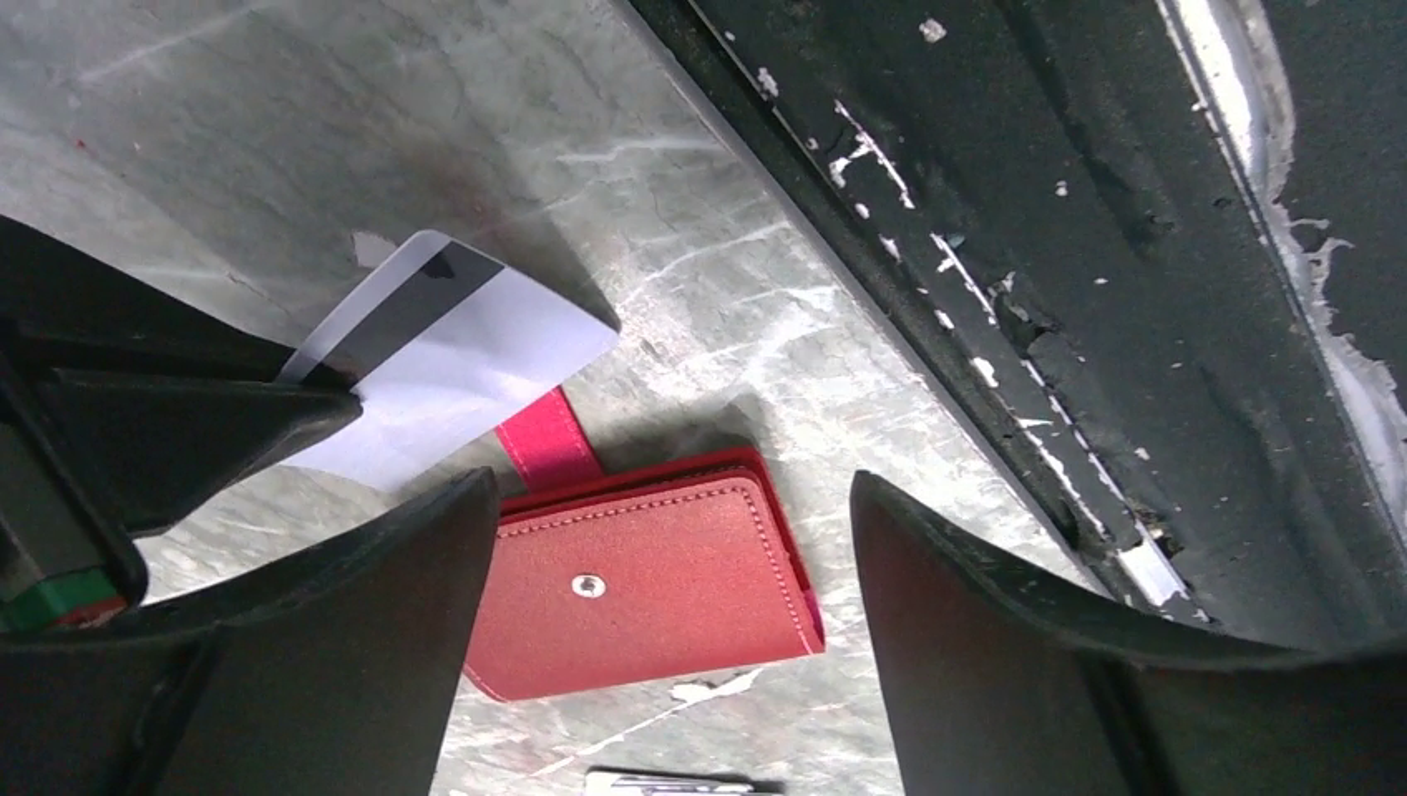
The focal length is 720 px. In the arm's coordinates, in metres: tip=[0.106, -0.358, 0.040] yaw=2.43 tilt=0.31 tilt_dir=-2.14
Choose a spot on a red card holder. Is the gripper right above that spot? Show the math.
Red card holder: pixel (647, 587)
Going straight down, the gripper lands at: (683, 402)
Error right in the image ≈ -0.010 m
Error up in the image ≈ -0.052 m
Image right, in the arm's axes = (cos(yaw), sin(yaw)) = (cos(2.43), sin(2.43)) = (-0.757, 0.653)
Image up, in the arm's axes = (-sin(yaw), cos(yaw)) = (-0.653, -0.757)
Move = error right × image right + error up × image up = -0.010 × (-0.757, 0.653) + (-0.052) × (-0.653, -0.757) = (0.042, 0.033) m
New position = tip + move = (0.106, -0.358) + (0.042, 0.033) = (0.148, -0.325) m
Distance to move = √(0.042² + 0.033²) = 0.053 m
Lined up (within 0.02 m)? 0.053 ≥ 0.02, so no
